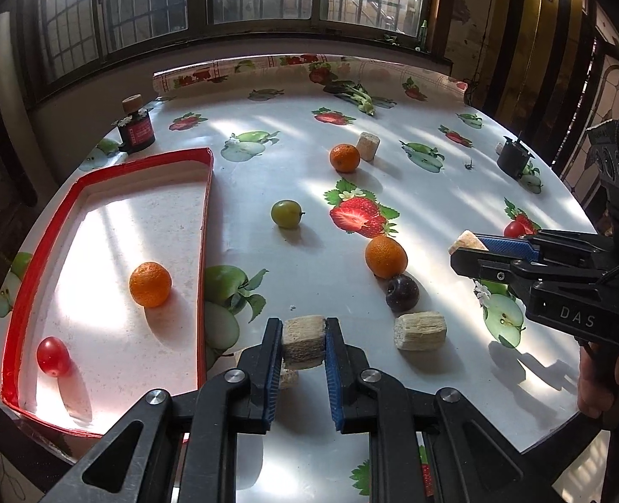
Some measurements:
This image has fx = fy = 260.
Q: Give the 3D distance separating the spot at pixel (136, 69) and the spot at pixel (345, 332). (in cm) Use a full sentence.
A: The segment joining the spot at pixel (136, 69) and the spot at pixel (345, 332) has a length of 165.2 cm.
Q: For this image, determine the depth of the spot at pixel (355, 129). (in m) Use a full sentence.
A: The spot at pixel (355, 129) appears at a camera distance of 0.397 m.
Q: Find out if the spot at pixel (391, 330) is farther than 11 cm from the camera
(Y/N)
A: Y.
